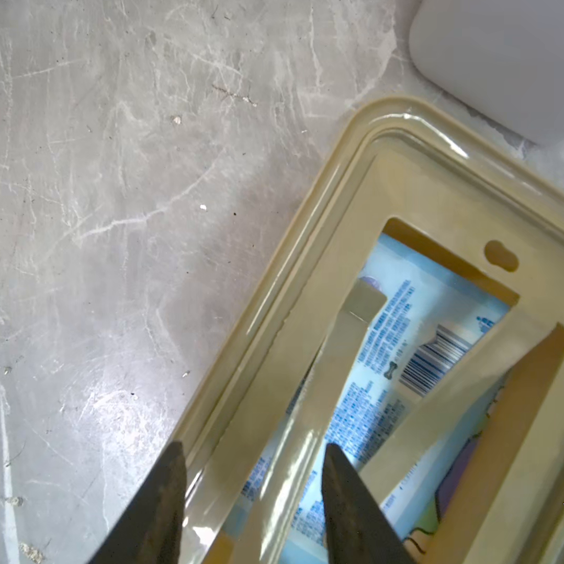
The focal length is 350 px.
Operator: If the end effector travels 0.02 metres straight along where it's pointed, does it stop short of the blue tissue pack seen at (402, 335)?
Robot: Yes.
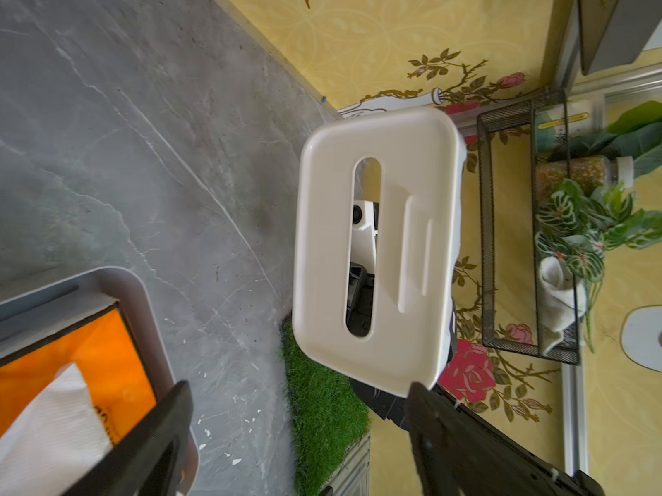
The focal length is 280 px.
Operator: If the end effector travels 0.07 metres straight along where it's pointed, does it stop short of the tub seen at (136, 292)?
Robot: Yes.
